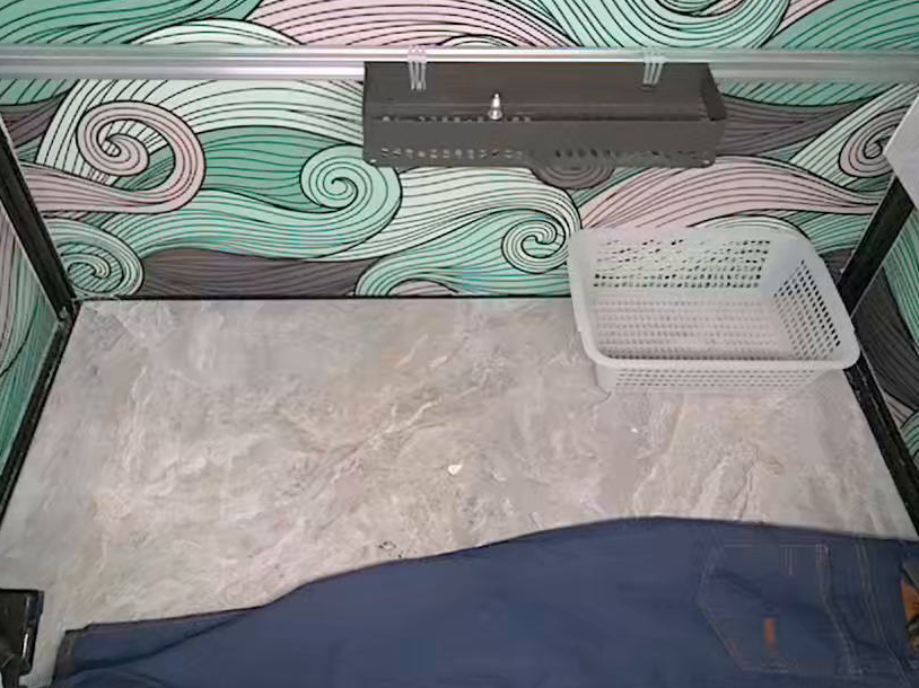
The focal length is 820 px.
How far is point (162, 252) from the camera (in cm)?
121.3
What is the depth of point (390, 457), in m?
1.065
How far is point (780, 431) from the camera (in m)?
1.100
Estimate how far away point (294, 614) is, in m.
0.918
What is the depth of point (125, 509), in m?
1.012
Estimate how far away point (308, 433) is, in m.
1.094
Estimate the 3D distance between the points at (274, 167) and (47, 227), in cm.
34.9
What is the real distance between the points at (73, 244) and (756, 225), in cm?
100.7
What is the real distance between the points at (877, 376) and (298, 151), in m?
0.905
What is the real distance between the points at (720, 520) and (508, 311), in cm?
43.0
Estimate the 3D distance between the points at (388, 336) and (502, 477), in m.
0.291
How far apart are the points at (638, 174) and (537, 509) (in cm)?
48.7
